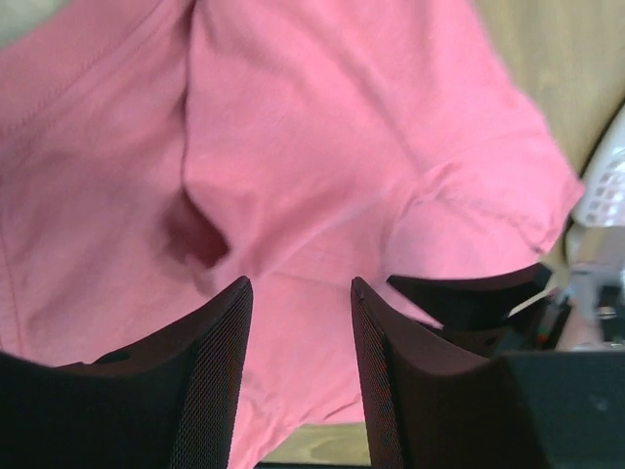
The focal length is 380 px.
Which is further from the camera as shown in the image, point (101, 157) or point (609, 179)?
point (609, 179)

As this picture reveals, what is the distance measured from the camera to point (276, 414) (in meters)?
0.317

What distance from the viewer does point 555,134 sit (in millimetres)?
467

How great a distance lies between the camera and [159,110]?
0.174 m

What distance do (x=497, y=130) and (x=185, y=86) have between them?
311 mm

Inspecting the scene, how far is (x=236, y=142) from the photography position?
0.677 feet

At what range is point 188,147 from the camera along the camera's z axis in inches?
7.46

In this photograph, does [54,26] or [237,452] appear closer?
[54,26]

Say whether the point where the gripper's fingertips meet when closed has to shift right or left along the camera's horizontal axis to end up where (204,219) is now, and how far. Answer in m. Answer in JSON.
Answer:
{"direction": "left", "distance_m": 0.054}

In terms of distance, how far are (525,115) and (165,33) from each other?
1.215 ft

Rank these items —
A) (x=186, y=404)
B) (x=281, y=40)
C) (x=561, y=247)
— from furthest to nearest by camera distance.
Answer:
1. (x=561, y=247)
2. (x=281, y=40)
3. (x=186, y=404)

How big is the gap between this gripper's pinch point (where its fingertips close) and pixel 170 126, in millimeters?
100

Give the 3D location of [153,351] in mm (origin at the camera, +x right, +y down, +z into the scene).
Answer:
(-33, 23, 79)

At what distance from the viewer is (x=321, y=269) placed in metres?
0.286

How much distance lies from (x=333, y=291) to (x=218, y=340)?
0.684 feet

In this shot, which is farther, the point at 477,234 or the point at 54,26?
the point at 477,234

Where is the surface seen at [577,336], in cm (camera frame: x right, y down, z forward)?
(13.9, 5.1, 20.0)

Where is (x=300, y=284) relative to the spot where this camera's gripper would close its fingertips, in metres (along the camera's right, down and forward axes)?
(-0.004, 0.014, 0.129)

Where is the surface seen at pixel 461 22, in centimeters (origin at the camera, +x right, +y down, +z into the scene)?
(11.0, -16.3, 28.5)

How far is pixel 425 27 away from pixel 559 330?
0.698 ft

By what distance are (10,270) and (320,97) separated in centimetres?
17.8

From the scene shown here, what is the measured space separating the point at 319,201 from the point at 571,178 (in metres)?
0.451

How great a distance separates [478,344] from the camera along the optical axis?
0.715ft

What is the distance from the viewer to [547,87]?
0.410 meters

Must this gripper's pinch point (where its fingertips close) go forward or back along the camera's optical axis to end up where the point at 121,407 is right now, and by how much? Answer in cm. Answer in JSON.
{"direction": "back", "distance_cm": 9.6}

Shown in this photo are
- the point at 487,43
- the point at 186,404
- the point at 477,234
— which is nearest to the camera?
the point at 186,404

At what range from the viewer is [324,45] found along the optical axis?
8.43 inches
